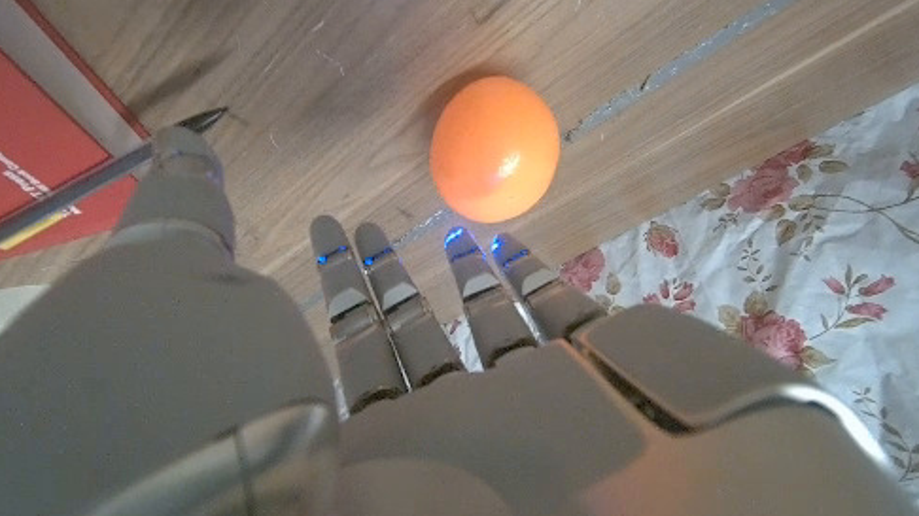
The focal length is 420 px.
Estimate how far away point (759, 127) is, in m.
0.405
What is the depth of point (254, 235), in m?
0.319
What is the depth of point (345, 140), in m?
0.262
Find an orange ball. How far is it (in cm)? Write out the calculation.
Location: (496, 144)
Edge pixels: (447, 104), (539, 196)
Span in pixels = sqrt((539 - 447)^2 + (196 - 104)^2) = 130 px
Physical span ≈ 7.0 cm
Distance = focal length * physical span / span in pixels = 420 * 7.0 / 130 = 22.6 cm
